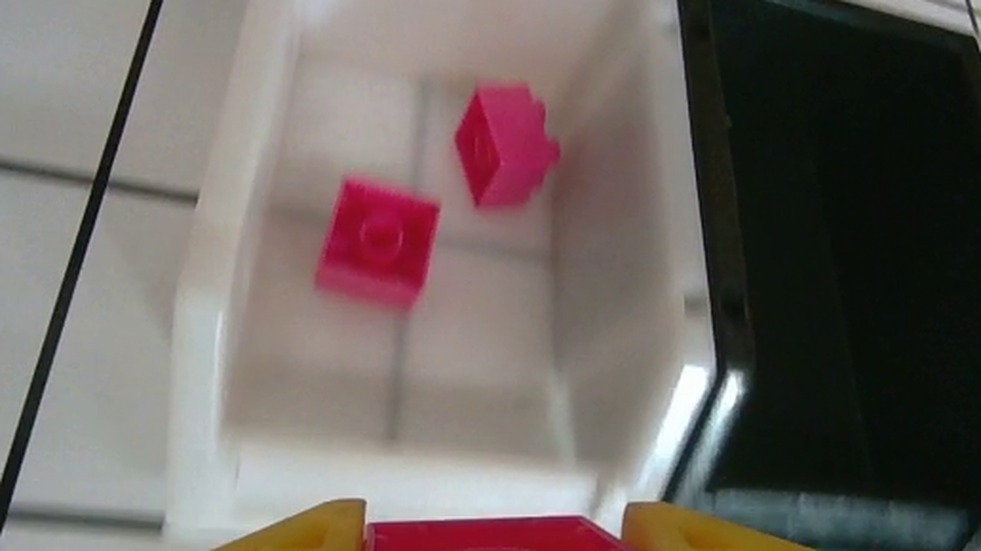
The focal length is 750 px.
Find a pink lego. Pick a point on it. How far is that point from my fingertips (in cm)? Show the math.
Where the fingertips would meet: pixel (490, 543), depth ≈ 9.4 cm
Pink lego: pixel (506, 151), depth ≈ 24.6 cm
Ahead = object depth - fingertip depth = 24.6 - 9.4 = 15.2 cm
Right of the fingertips ≈ 0.8 cm
Down from the fingertips ≈ -7.3 cm
Distance = √(ahead² + right² + down²) = √(15.2² + 0.8² + (-7.3)²) = 16.9 cm
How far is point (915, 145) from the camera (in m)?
0.27
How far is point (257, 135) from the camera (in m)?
0.17
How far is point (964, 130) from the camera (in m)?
0.25
